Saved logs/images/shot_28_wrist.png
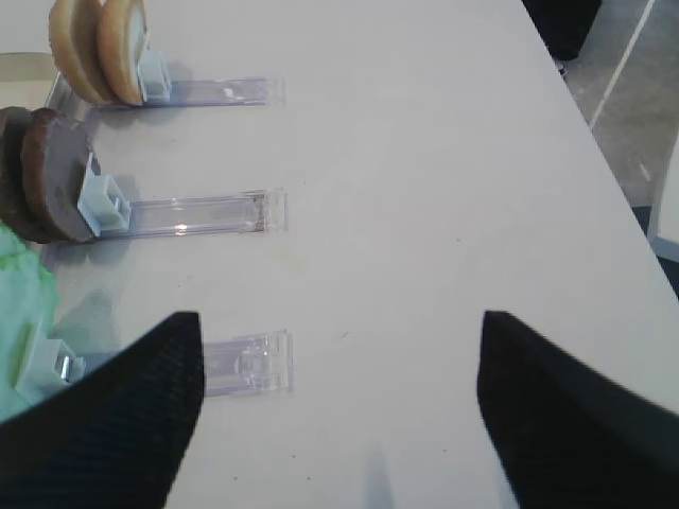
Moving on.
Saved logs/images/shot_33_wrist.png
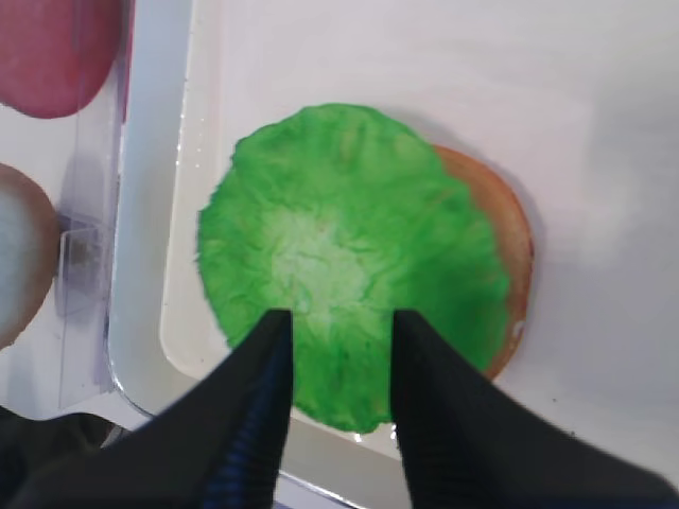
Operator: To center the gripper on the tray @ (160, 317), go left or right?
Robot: left
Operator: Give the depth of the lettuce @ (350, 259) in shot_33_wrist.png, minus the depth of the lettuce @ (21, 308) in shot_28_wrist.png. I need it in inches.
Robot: -3.7 in
